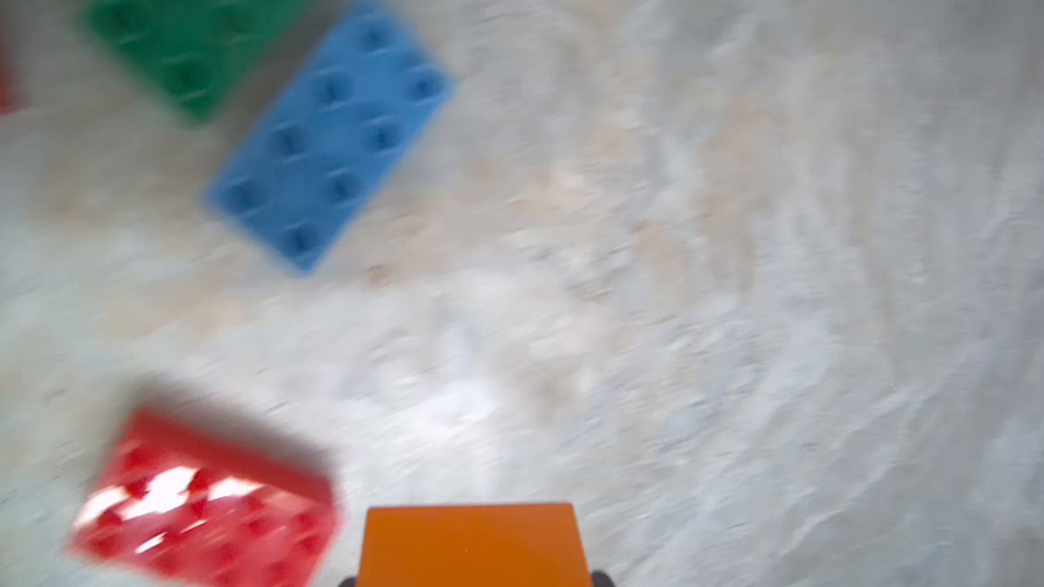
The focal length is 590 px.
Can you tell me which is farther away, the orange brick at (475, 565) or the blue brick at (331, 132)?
That would be the blue brick.
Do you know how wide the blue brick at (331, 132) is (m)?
I'd estimate 0.032 m.
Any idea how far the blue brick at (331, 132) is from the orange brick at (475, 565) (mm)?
I get 104 mm.
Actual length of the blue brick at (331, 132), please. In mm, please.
About 62 mm.
